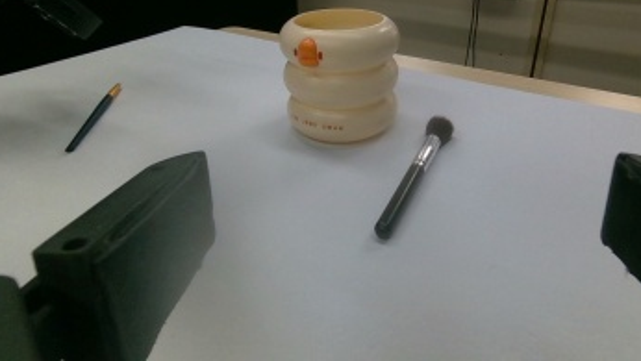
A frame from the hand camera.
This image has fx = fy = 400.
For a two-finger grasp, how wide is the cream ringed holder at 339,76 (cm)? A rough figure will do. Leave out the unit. 10
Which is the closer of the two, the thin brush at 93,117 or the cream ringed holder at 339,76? cream ringed holder
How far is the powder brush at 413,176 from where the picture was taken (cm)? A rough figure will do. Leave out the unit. 30
